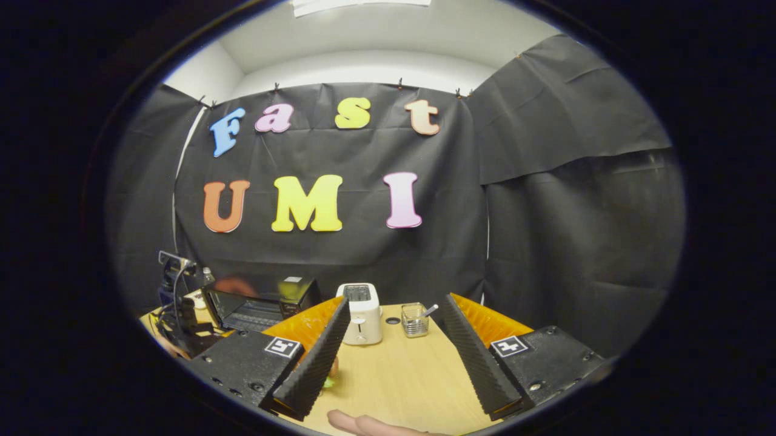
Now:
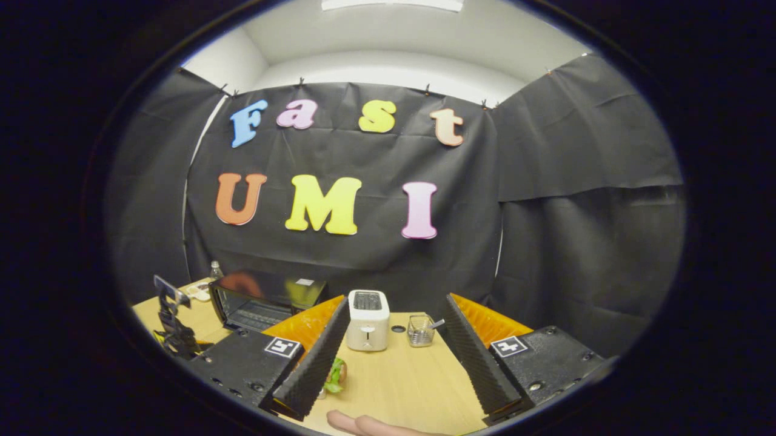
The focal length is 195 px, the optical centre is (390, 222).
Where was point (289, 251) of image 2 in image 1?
[278, 253]
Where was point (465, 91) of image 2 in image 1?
[438, 82]
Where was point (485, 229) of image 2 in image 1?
[471, 214]
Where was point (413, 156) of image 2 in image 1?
[391, 148]
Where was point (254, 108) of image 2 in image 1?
[232, 116]
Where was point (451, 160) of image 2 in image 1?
[430, 149]
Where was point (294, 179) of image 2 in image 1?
[277, 182]
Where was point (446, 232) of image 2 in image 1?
[431, 219]
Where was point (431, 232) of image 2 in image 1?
[416, 221]
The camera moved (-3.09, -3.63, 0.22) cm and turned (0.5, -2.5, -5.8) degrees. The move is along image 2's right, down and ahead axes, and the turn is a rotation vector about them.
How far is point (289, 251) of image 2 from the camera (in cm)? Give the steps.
Same point in image 1: (278, 253)
Lens distortion: too large to triangulate
Depth by eye ≈ 83.3 cm
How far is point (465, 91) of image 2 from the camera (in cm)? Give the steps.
Same point in image 1: (438, 82)
Lens distortion: too large to triangulate
Depth by eye ≈ 103.1 cm
